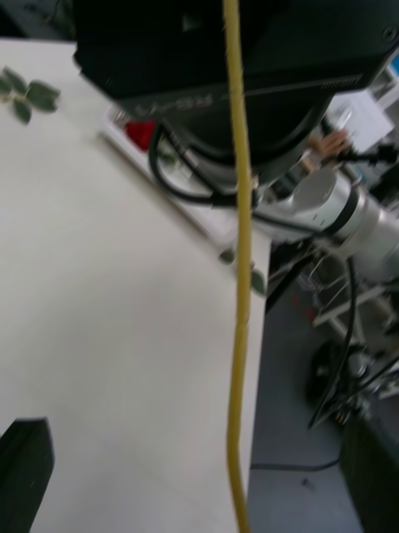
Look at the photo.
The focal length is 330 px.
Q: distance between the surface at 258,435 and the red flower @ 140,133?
60.9 inches
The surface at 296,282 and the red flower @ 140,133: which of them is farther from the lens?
the surface at 296,282
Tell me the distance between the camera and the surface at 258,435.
64.4 inches
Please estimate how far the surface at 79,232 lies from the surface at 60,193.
2.8 inches
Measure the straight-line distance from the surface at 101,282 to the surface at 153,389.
6.1 inches
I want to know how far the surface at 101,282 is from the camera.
17.3 inches
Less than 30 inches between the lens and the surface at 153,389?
yes
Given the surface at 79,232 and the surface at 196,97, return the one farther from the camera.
the surface at 79,232
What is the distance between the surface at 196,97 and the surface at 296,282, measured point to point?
124.0 inches
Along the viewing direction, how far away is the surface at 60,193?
18.8 inches
